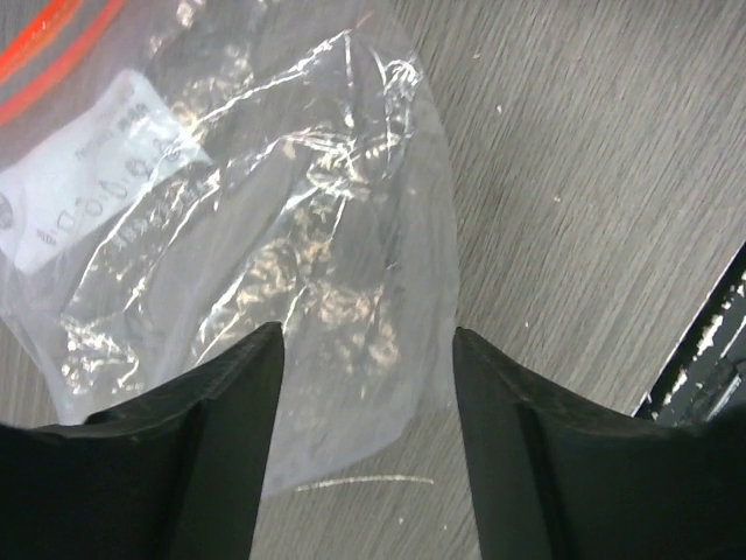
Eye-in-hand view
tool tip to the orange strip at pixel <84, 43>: 22.2 centimetres
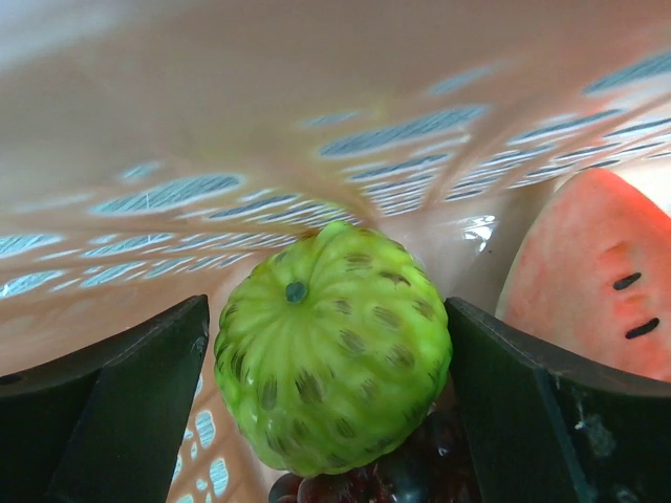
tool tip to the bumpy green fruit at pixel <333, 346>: 3.9 centimetres
